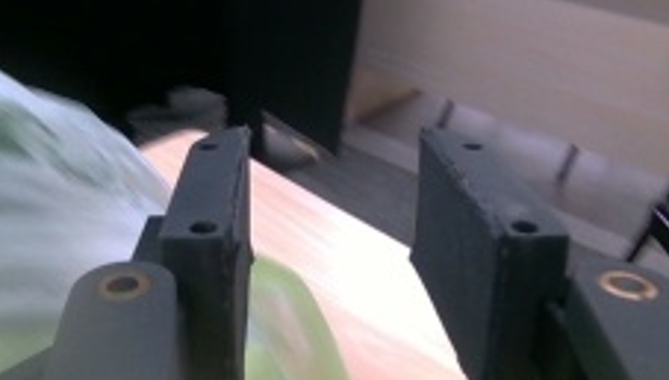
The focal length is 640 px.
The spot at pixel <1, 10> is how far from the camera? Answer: The spot at pixel <1, 10> sits about 1.355 m away.
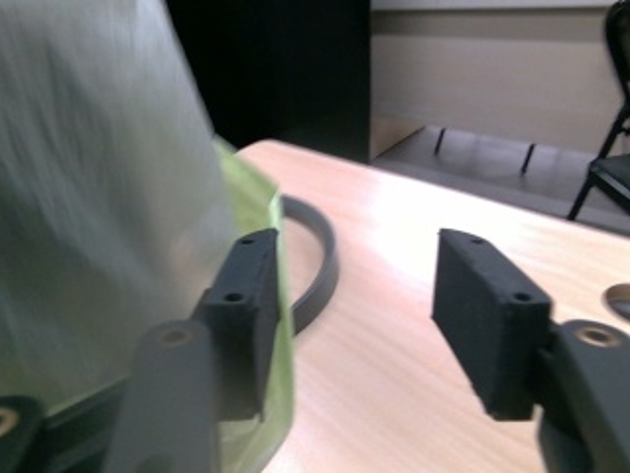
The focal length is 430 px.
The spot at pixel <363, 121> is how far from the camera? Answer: The spot at pixel <363, 121> sits about 1.517 m away.
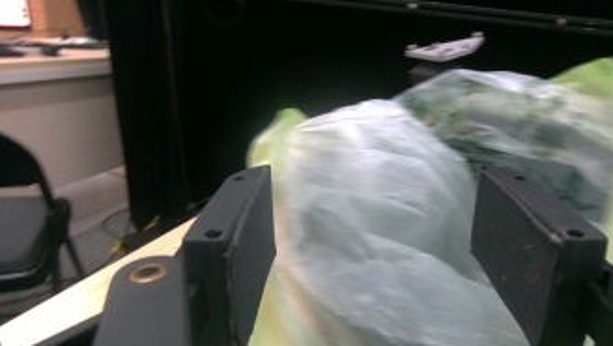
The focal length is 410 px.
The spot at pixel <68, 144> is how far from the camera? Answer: The spot at pixel <68, 144> sits about 1.630 m away.
